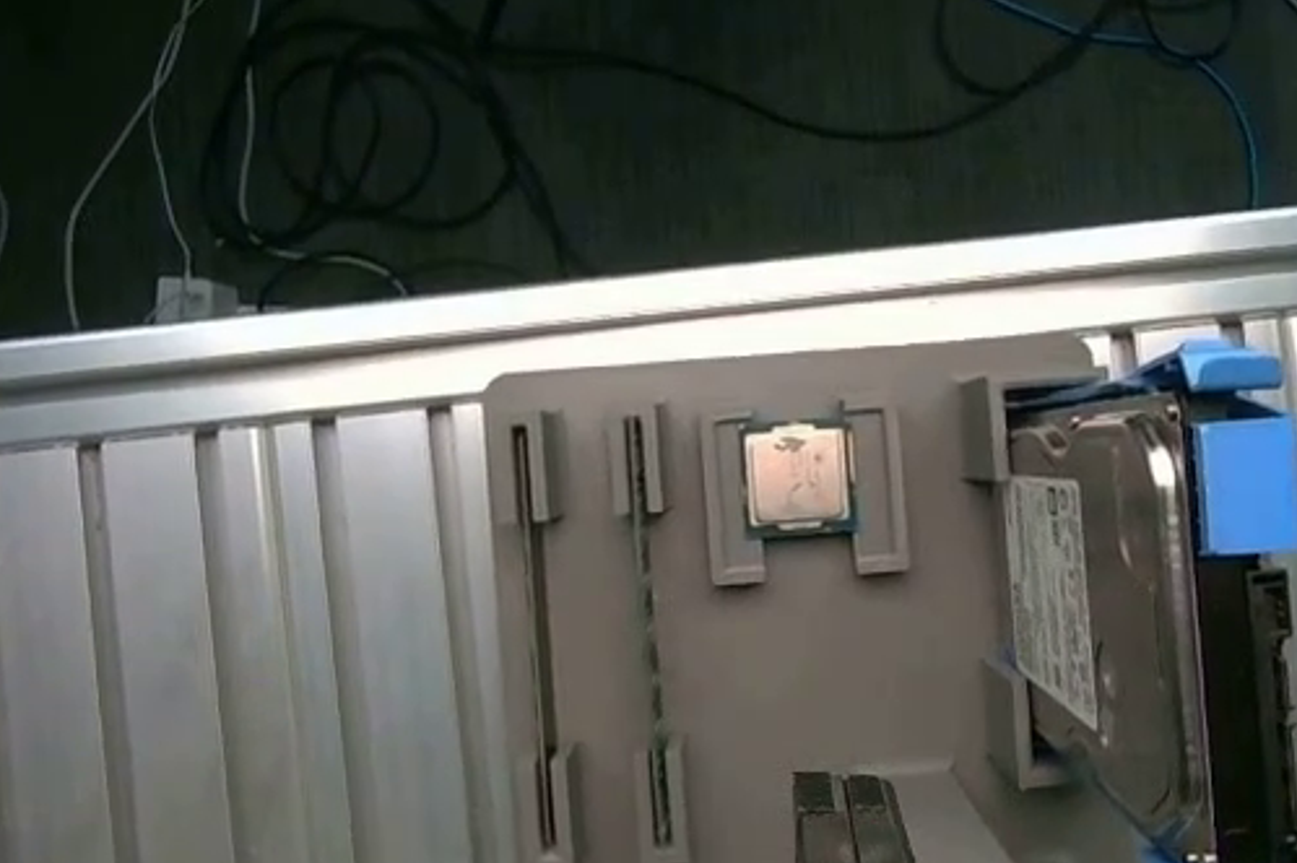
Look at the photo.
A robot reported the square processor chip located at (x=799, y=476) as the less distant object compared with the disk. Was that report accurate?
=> no
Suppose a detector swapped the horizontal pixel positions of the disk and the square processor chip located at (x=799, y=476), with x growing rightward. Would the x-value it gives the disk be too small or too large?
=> too small
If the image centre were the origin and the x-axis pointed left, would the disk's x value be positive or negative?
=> negative
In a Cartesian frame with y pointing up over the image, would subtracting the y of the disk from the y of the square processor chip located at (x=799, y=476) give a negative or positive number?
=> positive
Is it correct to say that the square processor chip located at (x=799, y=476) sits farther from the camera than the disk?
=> yes
